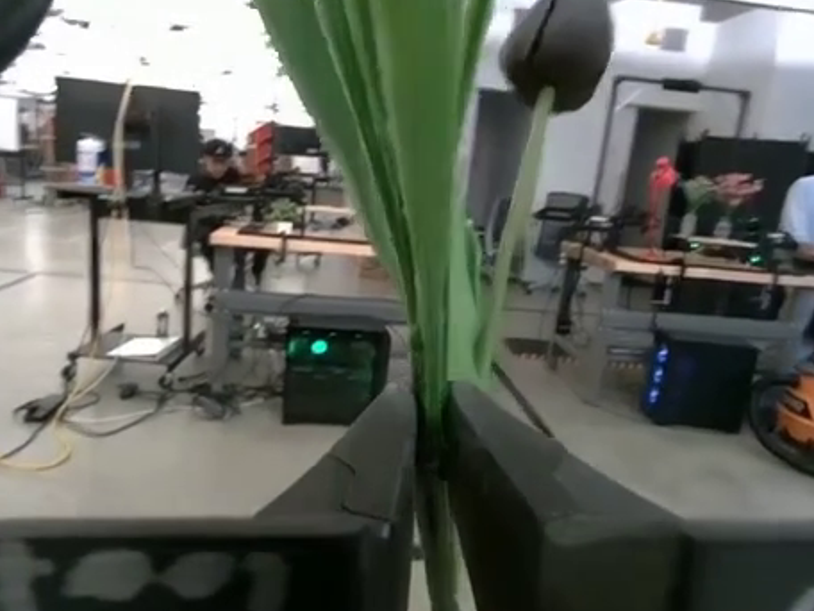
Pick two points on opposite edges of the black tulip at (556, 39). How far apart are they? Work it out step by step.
True size ≈ 3.0 cm
Endpoints: (519, 21), (607, 65)
Size in pixels = √((607 - 519)² + (65 - 21)²) = 98 px
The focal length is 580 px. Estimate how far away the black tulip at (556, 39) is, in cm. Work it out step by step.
Distance = focal length · true size / size in pixels = 580 · 3.0 / 98 = 17.8 cm
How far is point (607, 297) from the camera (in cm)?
337.5
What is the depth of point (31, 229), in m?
5.740
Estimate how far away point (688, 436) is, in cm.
300.9
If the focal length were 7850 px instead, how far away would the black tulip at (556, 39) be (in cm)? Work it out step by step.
Distance = focal length · true size / size in pixels = 7850 · 3.0 / 98 = 240.3 cm
